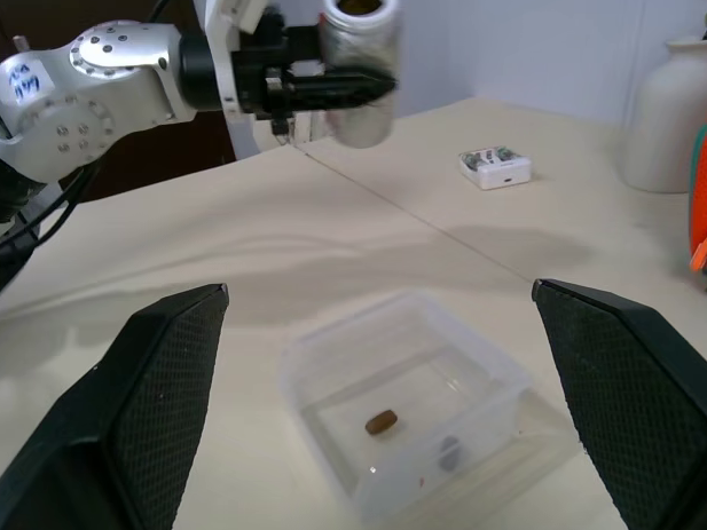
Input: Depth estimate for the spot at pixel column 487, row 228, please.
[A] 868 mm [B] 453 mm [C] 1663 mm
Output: [B]
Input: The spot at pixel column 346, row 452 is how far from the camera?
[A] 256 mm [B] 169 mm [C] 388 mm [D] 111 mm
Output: [A]
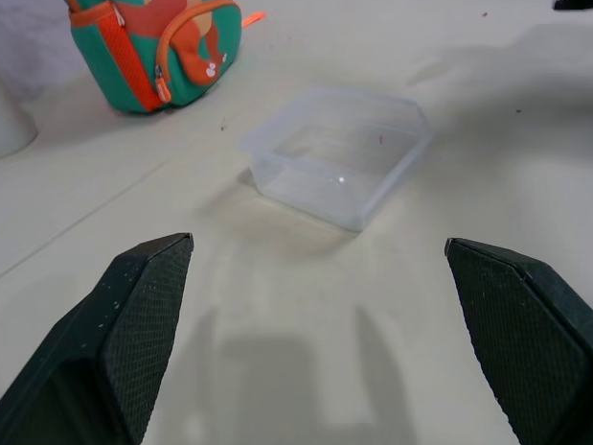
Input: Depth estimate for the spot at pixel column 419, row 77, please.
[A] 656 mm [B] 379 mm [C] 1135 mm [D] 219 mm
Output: [B]
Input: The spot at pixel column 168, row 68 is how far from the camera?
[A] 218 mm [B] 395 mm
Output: [B]
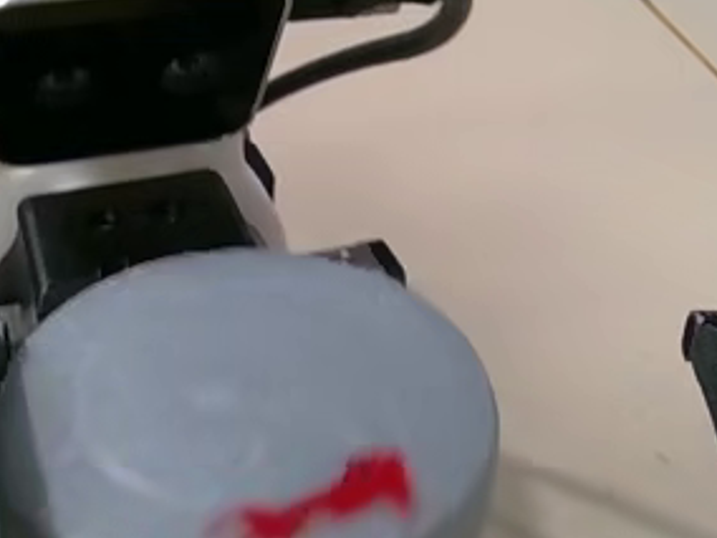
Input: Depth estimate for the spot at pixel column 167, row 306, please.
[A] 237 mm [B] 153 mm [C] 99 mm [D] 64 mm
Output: [C]
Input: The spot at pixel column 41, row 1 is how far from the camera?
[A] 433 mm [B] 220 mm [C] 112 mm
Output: [C]
